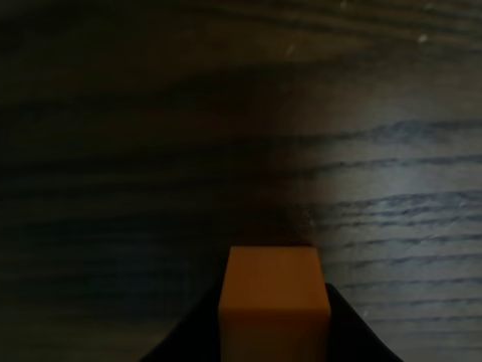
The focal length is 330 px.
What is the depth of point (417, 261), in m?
0.101
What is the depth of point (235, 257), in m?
0.092
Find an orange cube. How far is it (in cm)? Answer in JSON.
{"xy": [274, 303], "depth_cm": 7.6}
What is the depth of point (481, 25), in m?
0.080
